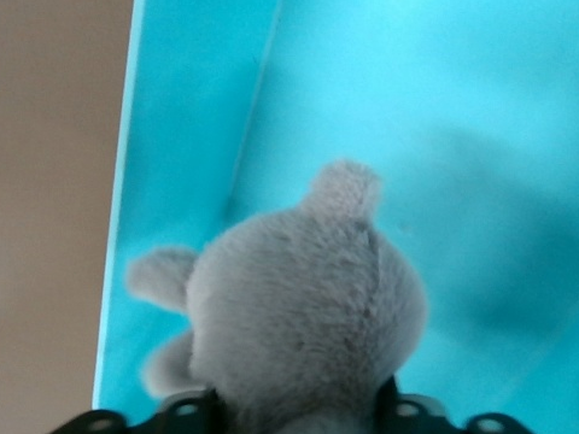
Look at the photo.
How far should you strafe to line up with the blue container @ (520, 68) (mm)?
97 millimetres to the right.

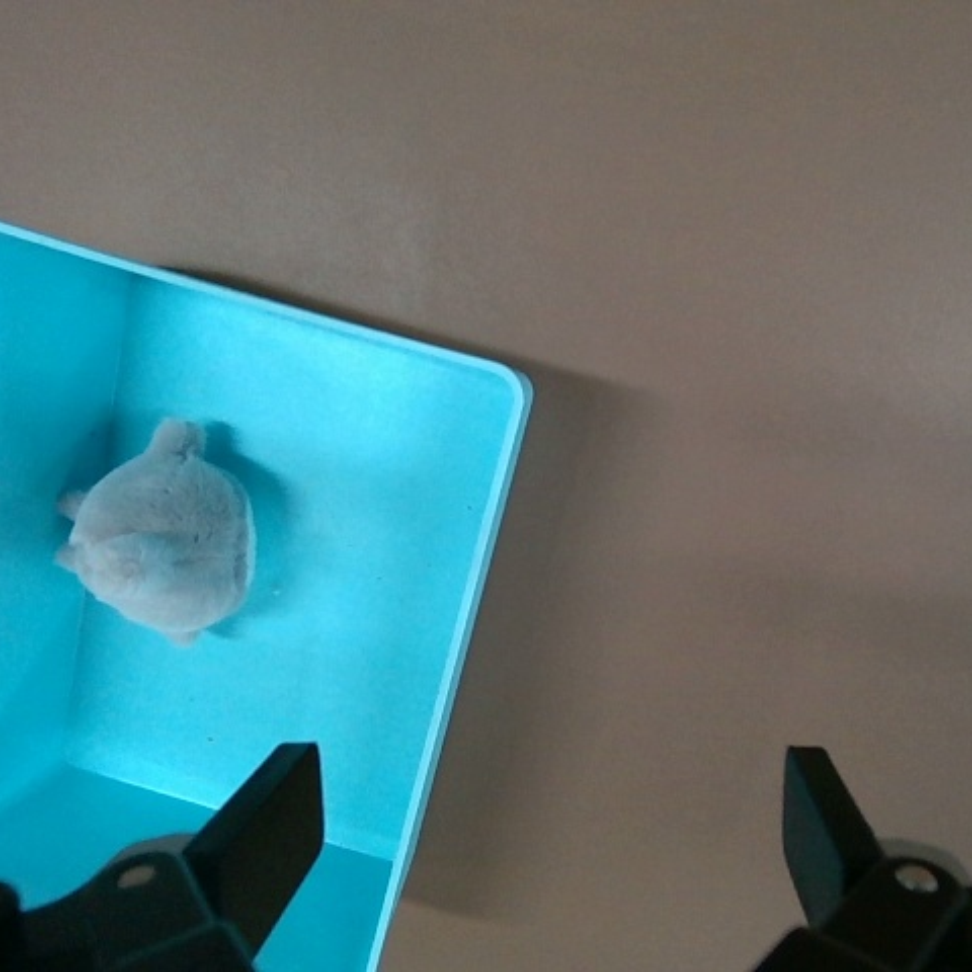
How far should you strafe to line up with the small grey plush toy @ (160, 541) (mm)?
188 millimetres to the left.

